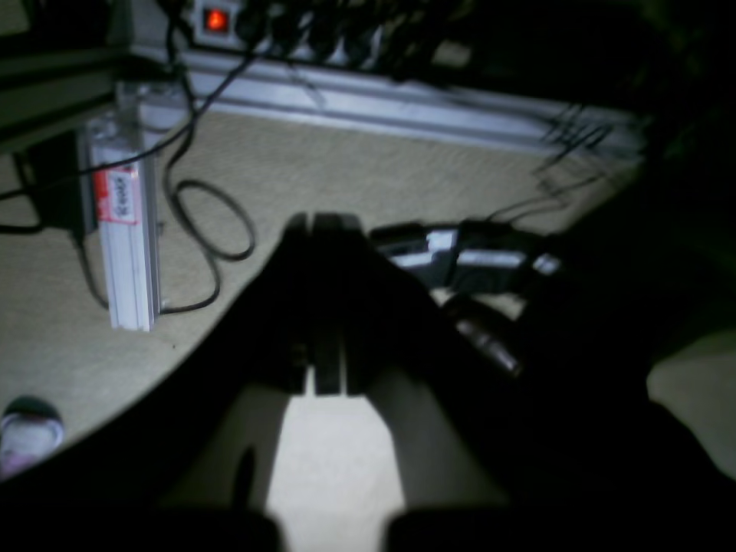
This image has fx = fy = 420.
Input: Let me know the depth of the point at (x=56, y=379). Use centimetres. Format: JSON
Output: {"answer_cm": 86.1}
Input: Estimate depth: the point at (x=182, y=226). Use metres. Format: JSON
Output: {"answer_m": 0.729}
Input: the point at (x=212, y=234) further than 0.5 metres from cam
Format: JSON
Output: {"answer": true}
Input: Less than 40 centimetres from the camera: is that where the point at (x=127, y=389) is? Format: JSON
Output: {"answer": false}
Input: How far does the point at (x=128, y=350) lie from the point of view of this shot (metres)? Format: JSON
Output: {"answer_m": 0.853}
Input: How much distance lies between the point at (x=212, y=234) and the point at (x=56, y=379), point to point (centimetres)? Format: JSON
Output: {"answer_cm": 51.1}
